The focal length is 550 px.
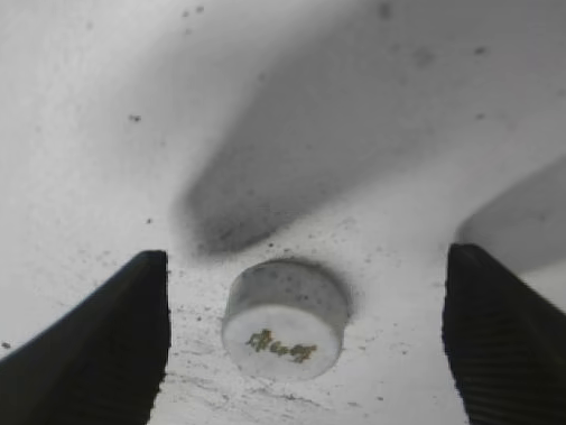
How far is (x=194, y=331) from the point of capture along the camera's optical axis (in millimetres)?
153

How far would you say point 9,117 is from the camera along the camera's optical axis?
4.49 inches

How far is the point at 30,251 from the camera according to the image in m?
0.141

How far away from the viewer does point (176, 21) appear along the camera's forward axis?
0.307 ft

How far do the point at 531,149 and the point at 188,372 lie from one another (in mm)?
116

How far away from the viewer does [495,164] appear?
10.1cm

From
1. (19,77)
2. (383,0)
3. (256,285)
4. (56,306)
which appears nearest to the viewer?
(383,0)

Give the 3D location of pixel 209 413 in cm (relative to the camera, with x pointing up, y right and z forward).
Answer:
(-6.3, -2.3, 18.0)

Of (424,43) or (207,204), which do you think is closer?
(424,43)

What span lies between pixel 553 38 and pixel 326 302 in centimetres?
7.2

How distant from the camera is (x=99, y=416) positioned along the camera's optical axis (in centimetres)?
8.8

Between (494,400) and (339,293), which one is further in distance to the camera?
(339,293)

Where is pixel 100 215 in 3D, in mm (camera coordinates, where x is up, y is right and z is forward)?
(-1, -42, 129)

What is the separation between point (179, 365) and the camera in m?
0.165

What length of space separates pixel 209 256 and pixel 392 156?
0.052 metres

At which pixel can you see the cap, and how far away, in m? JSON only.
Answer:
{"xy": [286, 319], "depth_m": 0.126}

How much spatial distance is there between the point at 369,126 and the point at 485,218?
32 millimetres

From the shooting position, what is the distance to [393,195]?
0.363 ft
